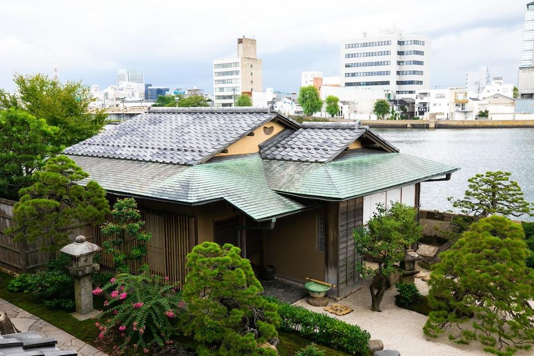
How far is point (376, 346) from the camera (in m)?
10.05
